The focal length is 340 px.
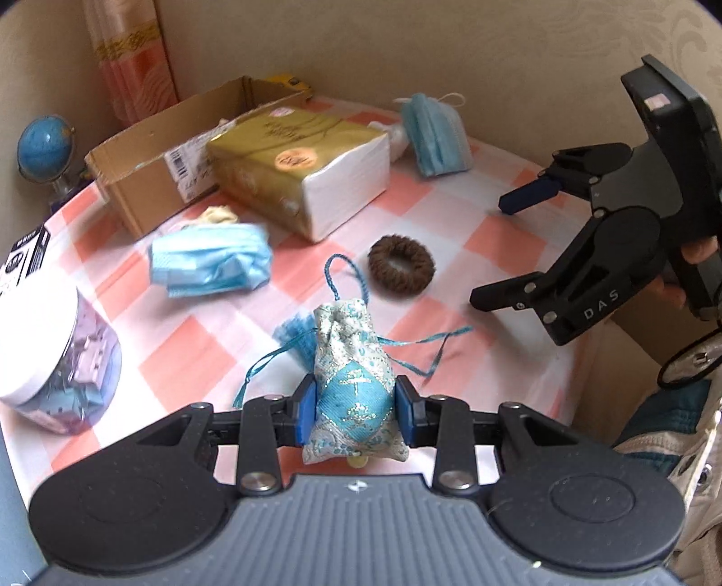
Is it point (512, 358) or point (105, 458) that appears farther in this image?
point (512, 358)

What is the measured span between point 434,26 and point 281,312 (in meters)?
0.367

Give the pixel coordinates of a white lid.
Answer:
(54, 356)

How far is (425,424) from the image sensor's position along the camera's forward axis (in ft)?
0.332

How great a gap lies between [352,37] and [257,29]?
211mm

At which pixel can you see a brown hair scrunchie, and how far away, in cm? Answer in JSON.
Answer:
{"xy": [400, 265], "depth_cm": 22.6}

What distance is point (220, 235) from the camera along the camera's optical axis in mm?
203

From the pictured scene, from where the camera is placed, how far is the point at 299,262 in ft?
0.784

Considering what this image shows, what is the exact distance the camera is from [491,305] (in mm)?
195

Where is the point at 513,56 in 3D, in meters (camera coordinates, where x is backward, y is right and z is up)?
(-0.262, 0.171, 0.268)

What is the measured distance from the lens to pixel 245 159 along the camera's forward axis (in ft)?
0.754

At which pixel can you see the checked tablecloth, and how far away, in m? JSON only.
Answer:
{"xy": [451, 216], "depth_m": 0.264}

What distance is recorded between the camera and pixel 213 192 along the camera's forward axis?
30.0 centimetres

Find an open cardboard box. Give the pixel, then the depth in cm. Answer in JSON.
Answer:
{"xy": [150, 171], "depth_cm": 23.2}

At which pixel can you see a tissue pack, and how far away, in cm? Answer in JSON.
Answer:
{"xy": [302, 166], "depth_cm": 21.0}

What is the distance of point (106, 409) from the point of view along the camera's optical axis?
172 millimetres

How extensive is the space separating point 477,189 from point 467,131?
13.7cm

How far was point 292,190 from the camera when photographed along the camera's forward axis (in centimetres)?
21.6

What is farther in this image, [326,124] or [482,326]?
[326,124]

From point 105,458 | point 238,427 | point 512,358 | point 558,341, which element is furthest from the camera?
point 512,358

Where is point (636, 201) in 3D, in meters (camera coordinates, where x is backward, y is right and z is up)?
(-0.132, 0.156, 0.057)

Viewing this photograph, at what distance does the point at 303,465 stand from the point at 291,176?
0.571 ft
